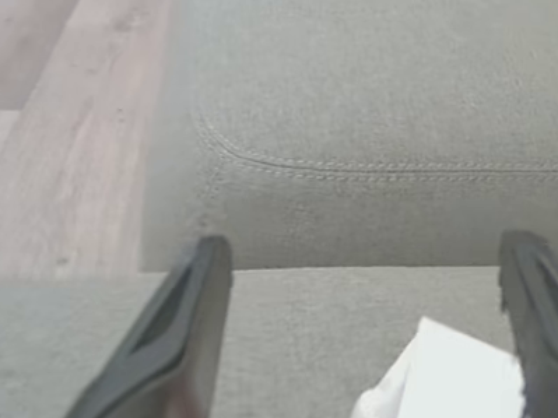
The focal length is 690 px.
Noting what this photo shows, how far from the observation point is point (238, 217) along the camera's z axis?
0.427 meters

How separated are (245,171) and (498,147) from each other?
164 mm

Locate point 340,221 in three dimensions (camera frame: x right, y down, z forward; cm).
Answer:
(3.8, 0.8, 42.2)

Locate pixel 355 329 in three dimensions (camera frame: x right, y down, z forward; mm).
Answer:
(30, 47, 265)

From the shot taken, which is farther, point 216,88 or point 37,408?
point 216,88

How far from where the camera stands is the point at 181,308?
0.296 feet

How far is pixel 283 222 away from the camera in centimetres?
42.2

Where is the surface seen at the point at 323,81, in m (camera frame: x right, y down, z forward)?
(0.031, -0.087, 0.463)

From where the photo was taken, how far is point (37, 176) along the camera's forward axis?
95.9 cm

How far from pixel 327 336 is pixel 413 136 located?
0.206m

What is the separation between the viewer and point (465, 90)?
0.460 m

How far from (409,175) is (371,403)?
0.234 meters

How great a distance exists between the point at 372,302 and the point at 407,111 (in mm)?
196

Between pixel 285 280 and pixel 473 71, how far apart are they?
0.256m

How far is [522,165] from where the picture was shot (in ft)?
1.408

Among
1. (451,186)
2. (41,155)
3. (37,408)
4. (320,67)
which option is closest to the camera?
(37,408)

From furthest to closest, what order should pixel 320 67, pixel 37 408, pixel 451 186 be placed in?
pixel 320 67 > pixel 451 186 > pixel 37 408

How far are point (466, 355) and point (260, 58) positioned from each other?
334 mm

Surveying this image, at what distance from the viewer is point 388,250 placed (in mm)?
426

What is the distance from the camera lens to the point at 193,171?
449mm

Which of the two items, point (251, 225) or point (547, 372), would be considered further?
point (251, 225)

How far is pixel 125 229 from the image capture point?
2.853ft

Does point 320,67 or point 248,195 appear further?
point 320,67
